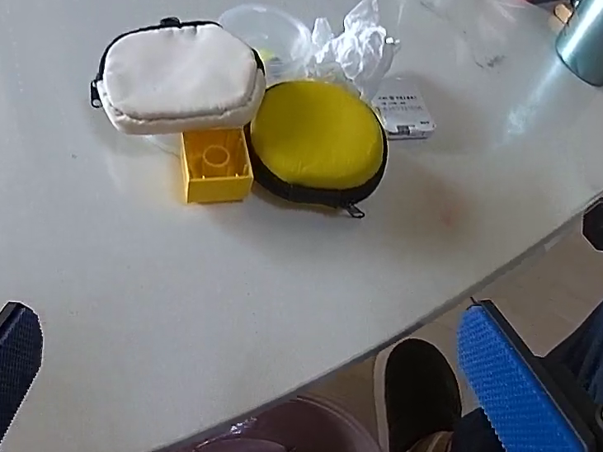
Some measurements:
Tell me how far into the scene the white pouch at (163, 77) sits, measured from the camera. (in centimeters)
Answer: About 24.9 centimeters
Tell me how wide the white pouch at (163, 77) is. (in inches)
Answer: About 3.5 inches
